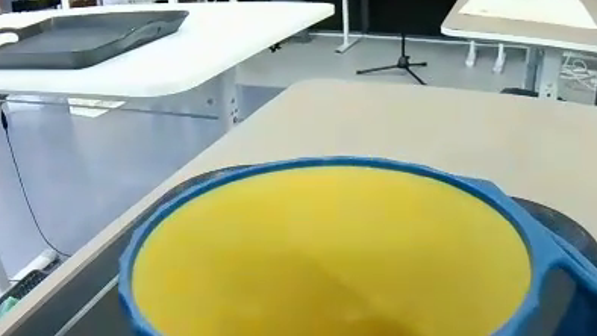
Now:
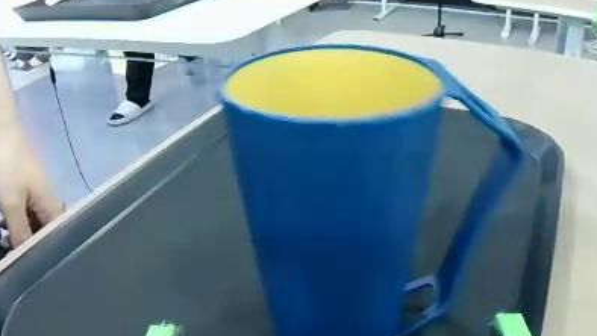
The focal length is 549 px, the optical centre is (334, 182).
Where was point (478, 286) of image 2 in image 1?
out of view
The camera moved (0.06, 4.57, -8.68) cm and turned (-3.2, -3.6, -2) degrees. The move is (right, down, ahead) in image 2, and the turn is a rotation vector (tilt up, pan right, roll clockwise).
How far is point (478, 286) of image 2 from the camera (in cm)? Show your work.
Same point in image 1: out of view, so can't triangulate
Depth by eye ≈ 26.8 cm
